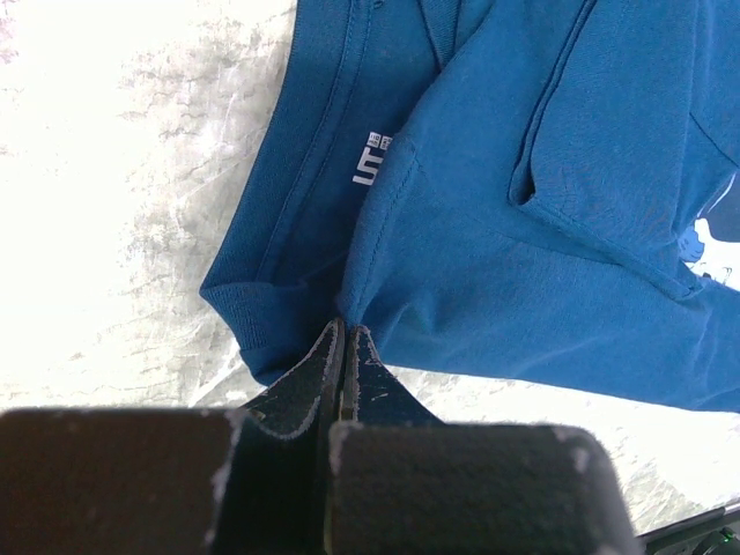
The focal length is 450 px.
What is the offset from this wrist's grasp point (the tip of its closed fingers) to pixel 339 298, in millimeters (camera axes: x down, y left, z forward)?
(-11, 5, 25)

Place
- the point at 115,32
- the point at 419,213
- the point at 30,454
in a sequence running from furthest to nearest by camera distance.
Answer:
the point at 419,213
the point at 115,32
the point at 30,454

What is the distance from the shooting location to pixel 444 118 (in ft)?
0.586

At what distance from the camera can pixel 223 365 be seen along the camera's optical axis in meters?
0.198

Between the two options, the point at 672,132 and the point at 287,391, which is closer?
the point at 287,391

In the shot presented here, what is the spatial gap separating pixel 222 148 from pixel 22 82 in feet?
0.198

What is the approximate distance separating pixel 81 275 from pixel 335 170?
0.333 ft

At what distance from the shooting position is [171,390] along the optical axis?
0.194m

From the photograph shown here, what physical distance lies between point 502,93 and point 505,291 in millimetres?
88

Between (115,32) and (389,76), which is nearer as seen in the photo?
(115,32)

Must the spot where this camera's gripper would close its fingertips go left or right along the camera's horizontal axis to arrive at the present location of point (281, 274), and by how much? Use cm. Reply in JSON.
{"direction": "left", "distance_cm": 2.9}

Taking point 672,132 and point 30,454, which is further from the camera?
point 672,132

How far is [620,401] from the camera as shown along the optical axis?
12.79 inches

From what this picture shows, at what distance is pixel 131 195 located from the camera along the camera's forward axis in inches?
6.27

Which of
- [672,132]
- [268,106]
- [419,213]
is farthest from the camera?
[672,132]

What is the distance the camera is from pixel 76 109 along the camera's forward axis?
0.144m

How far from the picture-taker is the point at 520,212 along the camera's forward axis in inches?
8.11

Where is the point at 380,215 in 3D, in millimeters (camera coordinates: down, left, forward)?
(-25, -5, 173)

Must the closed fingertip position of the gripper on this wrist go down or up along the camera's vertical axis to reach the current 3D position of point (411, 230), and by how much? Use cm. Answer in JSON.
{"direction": "up", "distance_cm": 3.8}

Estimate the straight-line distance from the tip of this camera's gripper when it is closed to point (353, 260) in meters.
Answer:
0.036

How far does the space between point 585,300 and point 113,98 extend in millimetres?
226

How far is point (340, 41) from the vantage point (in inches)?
6.34

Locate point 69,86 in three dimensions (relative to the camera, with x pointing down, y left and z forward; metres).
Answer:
(-0.061, 0.094, 0.141)

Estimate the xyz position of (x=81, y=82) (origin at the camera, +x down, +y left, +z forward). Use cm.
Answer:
(-6.3, 9.1, 14.2)

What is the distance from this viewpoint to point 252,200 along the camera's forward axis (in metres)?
0.169

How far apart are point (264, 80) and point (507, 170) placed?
10.7cm

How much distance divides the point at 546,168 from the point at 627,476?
12.15 inches
